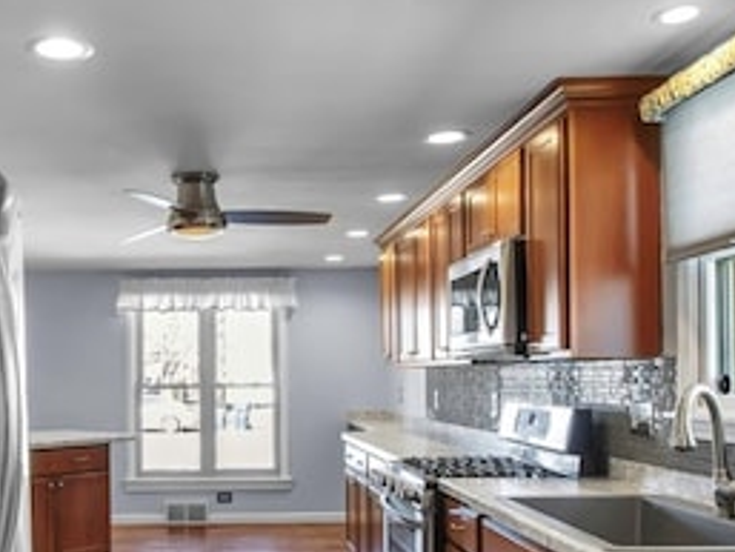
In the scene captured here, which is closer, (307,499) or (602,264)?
(602,264)

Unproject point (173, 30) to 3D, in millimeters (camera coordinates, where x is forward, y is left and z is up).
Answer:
(2492, 606, 737)

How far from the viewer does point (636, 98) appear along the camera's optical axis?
323cm

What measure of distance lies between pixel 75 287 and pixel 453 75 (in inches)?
206

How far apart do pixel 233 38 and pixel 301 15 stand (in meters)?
0.25

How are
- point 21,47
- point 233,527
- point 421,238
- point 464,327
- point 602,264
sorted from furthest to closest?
point 233,527
point 421,238
point 464,327
point 602,264
point 21,47

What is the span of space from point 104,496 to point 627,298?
395 cm

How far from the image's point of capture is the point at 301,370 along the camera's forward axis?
765cm

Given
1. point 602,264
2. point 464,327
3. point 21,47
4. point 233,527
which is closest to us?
point 21,47

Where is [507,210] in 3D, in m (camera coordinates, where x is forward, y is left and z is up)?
(3.68, -0.55, 0.25)

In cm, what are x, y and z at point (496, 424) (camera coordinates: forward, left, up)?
(478, -70, -87)

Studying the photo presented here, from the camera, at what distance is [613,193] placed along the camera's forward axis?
10.5 ft

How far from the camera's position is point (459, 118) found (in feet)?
11.8

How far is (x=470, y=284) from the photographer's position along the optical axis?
3916 millimetres

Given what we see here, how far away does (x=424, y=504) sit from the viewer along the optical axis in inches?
126

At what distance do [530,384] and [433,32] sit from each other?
2.17m

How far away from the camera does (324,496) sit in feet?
24.7

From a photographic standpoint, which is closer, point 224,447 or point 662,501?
point 662,501

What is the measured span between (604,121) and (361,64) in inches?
36.6

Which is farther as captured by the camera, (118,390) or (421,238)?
(118,390)

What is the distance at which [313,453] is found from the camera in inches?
297

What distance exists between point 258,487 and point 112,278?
2.41 m

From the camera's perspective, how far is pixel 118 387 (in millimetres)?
7224
